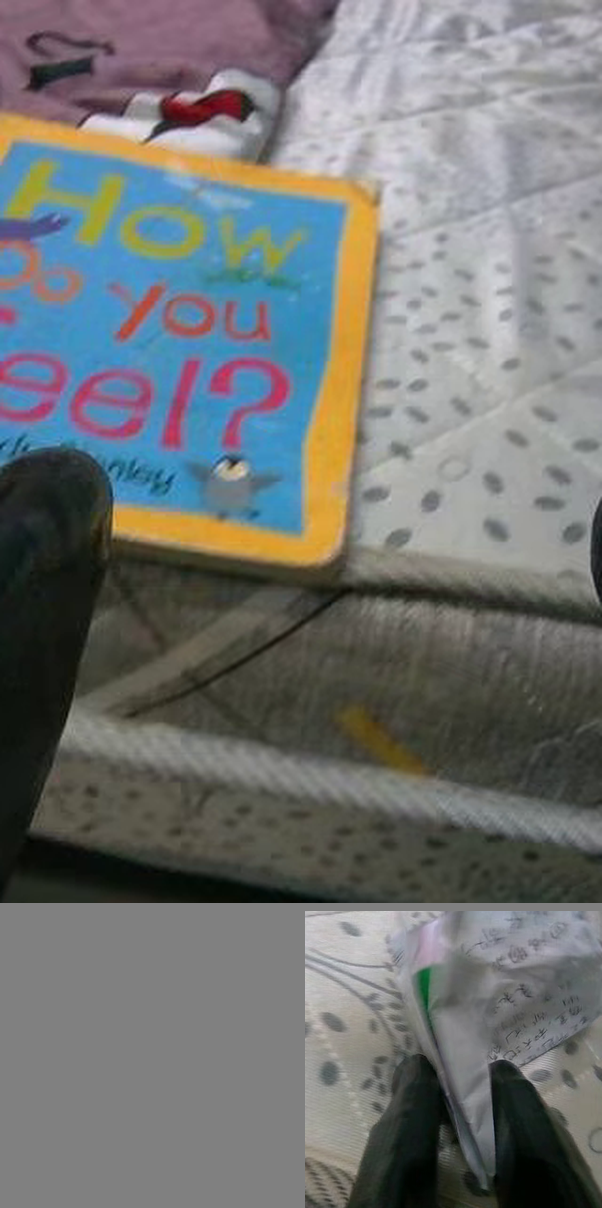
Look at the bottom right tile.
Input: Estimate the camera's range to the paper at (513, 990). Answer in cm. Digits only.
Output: 10
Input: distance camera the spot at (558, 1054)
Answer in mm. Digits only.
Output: 111
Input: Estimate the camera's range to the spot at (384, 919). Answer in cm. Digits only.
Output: 11
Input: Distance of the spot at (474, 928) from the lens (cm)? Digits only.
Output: 8
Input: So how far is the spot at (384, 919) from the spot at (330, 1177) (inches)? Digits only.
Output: 4
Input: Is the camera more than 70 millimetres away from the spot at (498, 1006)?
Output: yes
